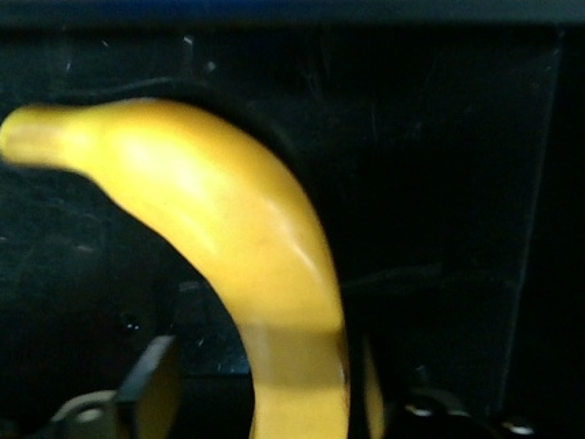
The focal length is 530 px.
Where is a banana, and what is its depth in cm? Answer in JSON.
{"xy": [235, 239], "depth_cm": 14.4}
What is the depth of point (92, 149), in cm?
14.8
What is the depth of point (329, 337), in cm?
15.4
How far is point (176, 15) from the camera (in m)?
0.160
